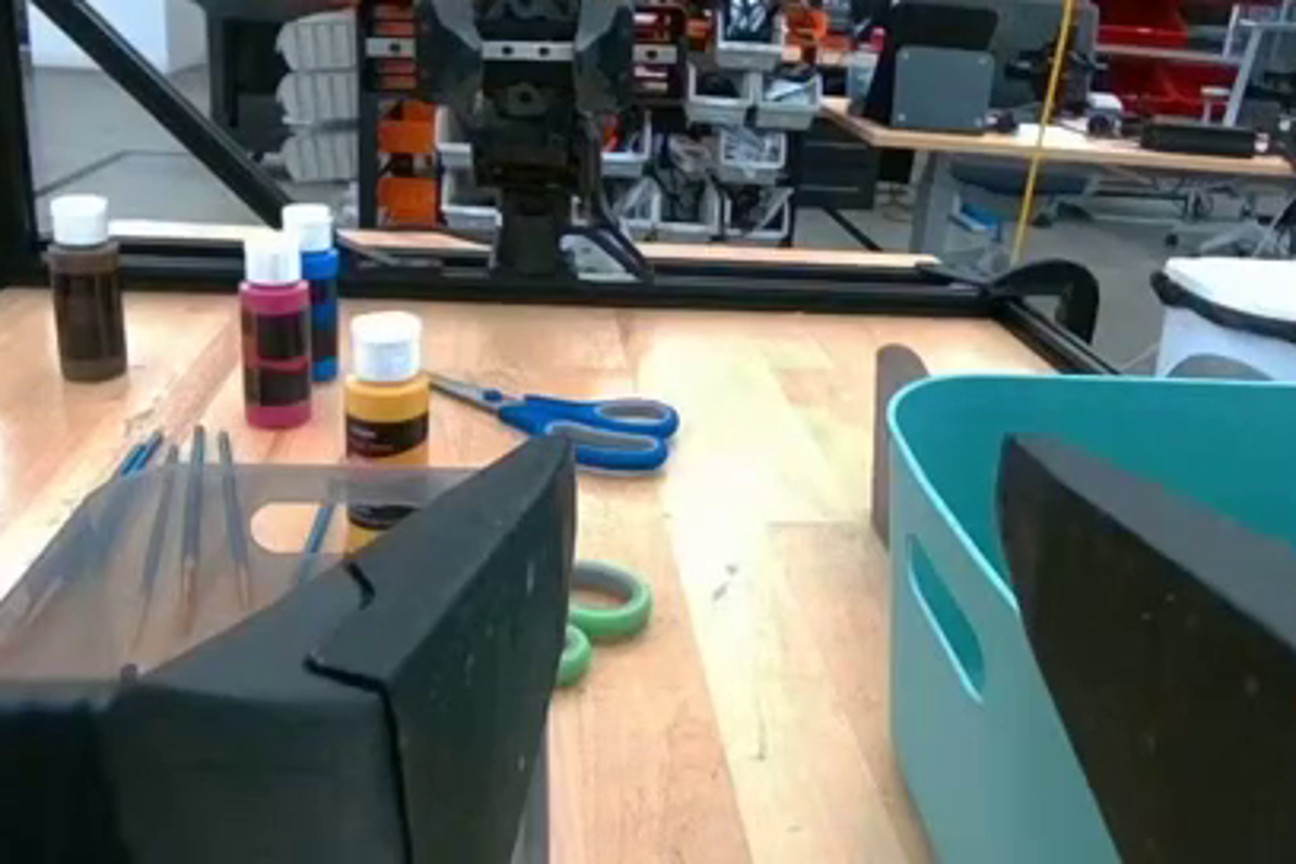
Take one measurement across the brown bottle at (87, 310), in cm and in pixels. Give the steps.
Real span ≈ 10.1 cm
Opposite edges: (78, 194), (93, 378)
Span in pixels = √((93 - 78)² + (378 - 194)²) = 185 px
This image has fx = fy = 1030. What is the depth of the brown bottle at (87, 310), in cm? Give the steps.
Depth = focal length × real span / span in pixels = 1030 × 10.1 / 185 = 56.2 cm
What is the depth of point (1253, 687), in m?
0.066
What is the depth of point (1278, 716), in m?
0.063
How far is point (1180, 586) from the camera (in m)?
0.073
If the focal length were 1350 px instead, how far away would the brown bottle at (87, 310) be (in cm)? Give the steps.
Depth = focal length × real span / span in pixels = 1350 × 10.1 / 185 = 73.7 cm
